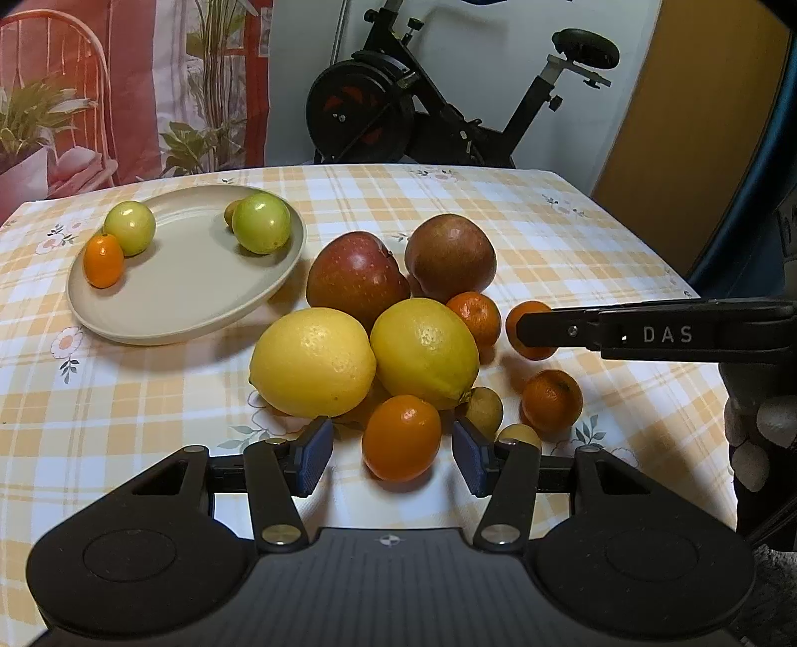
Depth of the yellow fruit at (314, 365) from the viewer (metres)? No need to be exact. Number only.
0.17

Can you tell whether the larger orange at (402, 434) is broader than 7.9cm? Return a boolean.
false

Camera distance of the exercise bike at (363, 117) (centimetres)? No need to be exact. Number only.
119

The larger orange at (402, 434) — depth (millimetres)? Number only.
146

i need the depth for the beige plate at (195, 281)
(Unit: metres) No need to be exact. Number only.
0.25

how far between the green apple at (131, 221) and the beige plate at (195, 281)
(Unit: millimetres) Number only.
81

